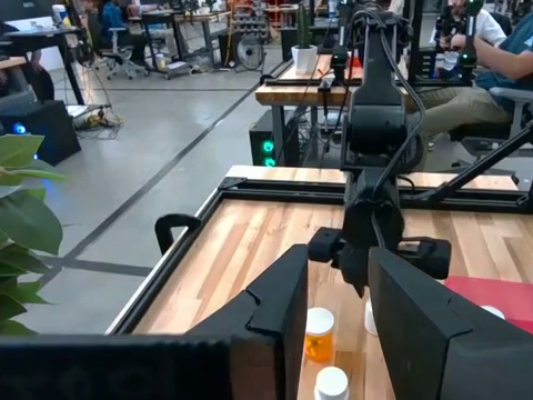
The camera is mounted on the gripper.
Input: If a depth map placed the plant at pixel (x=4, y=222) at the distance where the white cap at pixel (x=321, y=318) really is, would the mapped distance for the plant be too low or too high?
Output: too high
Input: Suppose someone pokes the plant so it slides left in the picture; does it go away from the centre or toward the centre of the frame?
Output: away from the centre
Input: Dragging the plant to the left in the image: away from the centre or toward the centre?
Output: away from the centre
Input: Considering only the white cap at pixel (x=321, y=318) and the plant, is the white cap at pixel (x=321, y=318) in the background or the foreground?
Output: the background
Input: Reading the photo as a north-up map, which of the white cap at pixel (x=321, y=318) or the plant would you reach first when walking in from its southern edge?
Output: the white cap
